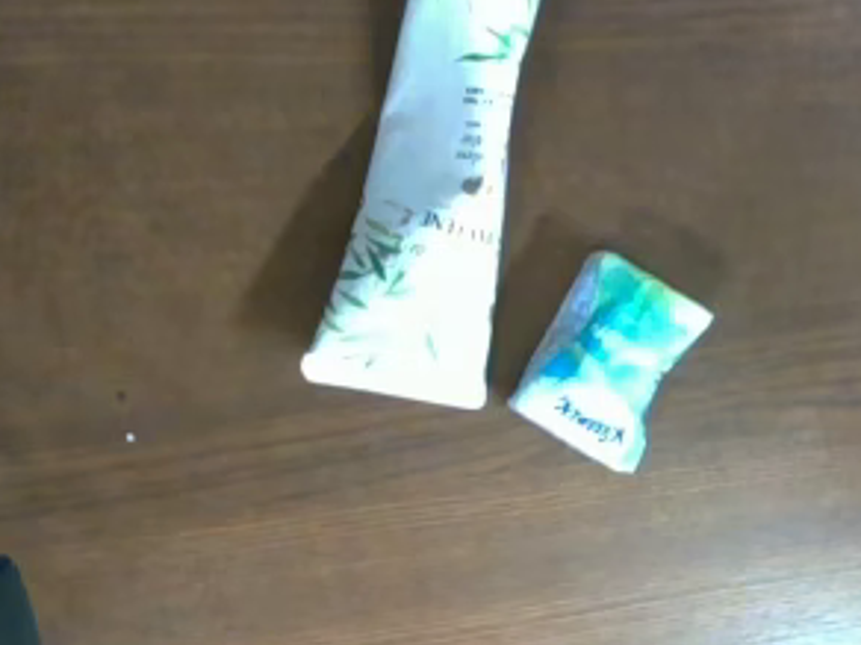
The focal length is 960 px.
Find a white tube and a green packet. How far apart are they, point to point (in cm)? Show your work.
White tube: pixel (402, 343), depth ≈ 35.4 cm
Green packet: pixel (623, 328), depth ≈ 36.4 cm
Offset in the image plane ≈ 8.3 cm
Depth offset = 36.4 - 35.4 = 1.0 cm
Distance = √(offset in the image plane² + depth offset²) = √(8.3² + 1.0²) = 8.4 cm
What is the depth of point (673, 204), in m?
0.411
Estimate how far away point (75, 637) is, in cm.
35.2
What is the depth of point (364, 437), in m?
0.379
